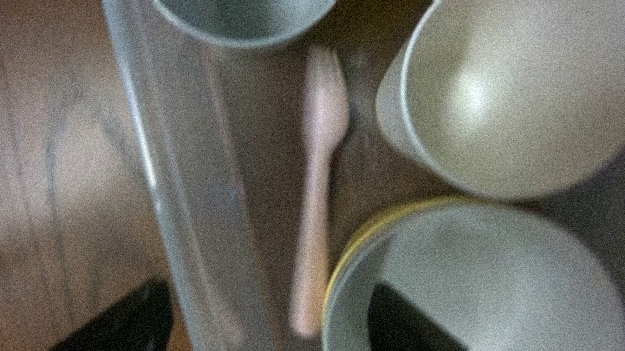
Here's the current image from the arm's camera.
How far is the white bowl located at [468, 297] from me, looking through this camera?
21.3 centimeters
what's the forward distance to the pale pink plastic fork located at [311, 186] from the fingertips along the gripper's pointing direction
11.8 centimeters
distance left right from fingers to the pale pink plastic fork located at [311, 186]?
2.5 centimeters right
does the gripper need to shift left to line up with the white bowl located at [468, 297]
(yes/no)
No
